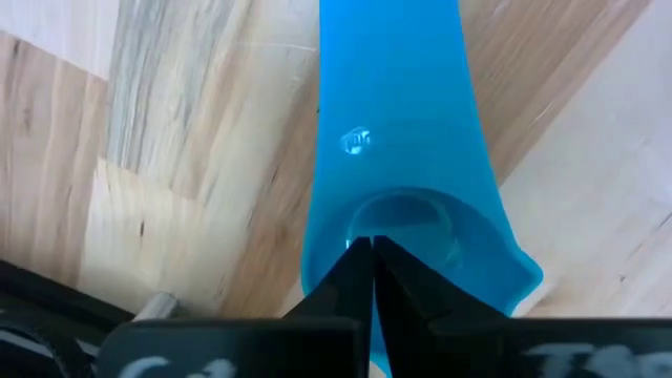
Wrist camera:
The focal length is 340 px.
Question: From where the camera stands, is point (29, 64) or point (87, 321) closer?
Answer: Point (29, 64) is closer.

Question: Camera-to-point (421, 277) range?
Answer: It's 7.5cm away.

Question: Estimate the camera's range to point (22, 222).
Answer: Point (22, 222) sits about 12.9cm away.

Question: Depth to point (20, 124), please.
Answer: The depth is 11.4cm.

